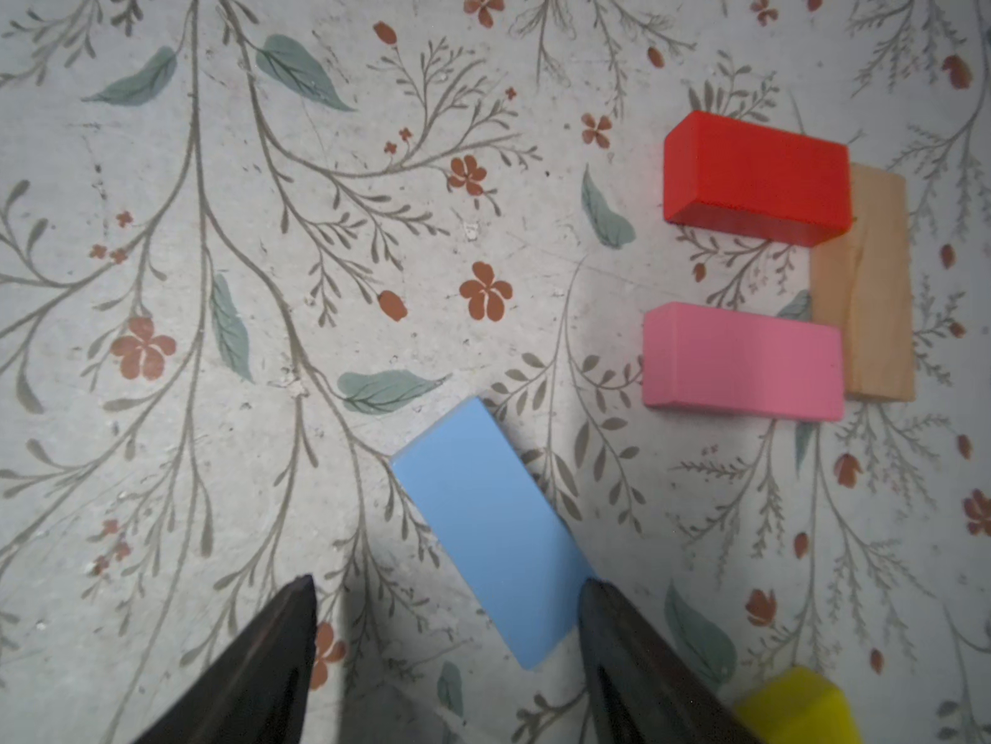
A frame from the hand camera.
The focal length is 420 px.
From the camera's view, which way should the gripper move to reach the tan block at (864, 260): left or right? Answer: Right
For someone being photographed and looking back at this camera, is the tan block at (864, 260) on their left or right? Answer: Left
To set a cup down right next to the yellow block at (797, 714), which side of the image should it go on, right or left? Answer: Right
Cropping away the half of the image with the yellow block at (797, 714), which half would be kept, right or left? Answer: Left
If this photo were flipped horizontally, which side would the red block at (752, 180) be on, left or right? Answer: Left
Which side of the photo, bottom or top, should a crop start from so that the light blue block at (502, 535) disappears before the pink block at (727, 362)? Answer: Bottom
